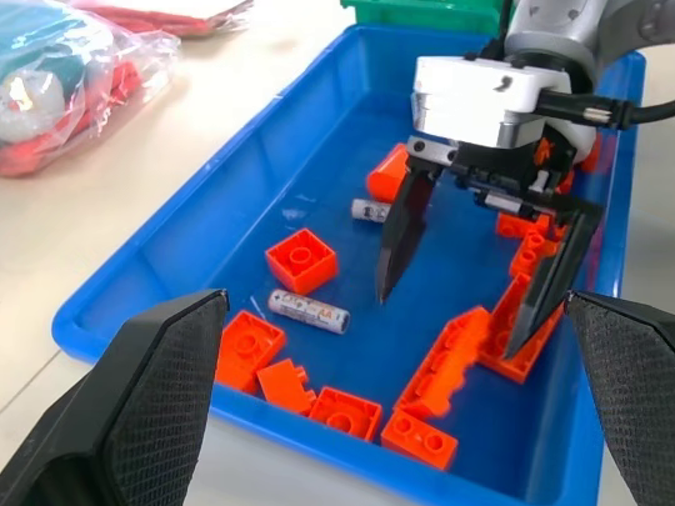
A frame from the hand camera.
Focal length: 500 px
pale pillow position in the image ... Not in frame
